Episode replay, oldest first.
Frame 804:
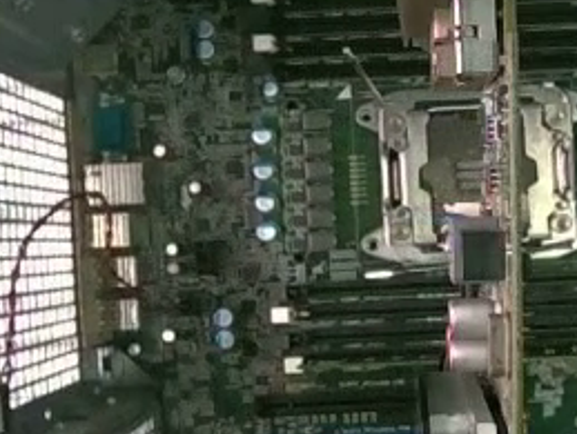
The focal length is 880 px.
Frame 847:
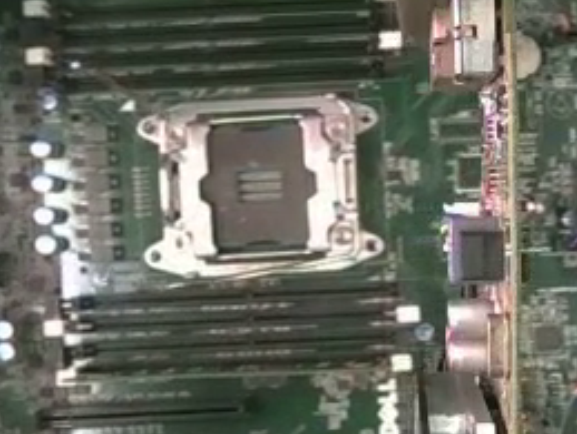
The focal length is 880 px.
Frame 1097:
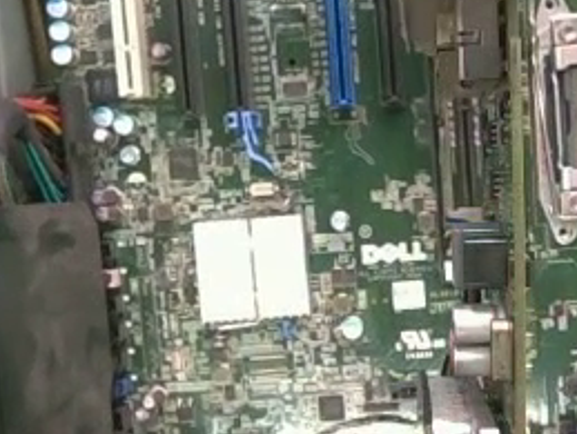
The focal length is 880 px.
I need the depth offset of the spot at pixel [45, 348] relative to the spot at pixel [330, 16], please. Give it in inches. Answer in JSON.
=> {"value_in": -2.3}
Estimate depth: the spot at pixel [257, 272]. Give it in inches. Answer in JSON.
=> {"value_in": 14.3}
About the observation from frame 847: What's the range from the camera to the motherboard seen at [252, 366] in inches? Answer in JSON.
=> {"value_in": 15.2}
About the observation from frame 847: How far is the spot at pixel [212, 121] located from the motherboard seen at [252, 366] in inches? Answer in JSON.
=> {"value_in": 4.2}
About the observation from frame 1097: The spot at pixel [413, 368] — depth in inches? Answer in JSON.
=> {"value_in": 14.3}
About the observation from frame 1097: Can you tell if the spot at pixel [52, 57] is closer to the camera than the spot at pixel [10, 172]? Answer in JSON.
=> {"value": false}
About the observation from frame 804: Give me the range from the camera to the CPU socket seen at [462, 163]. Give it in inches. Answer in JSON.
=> {"value_in": 14.8}
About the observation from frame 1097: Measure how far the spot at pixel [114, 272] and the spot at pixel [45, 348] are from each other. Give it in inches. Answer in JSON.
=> {"value_in": 3.1}
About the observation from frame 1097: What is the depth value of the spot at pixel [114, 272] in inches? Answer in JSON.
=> {"value_in": 14.6}
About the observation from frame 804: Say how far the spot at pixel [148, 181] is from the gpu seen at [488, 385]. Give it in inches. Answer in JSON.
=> {"value_in": 10.7}
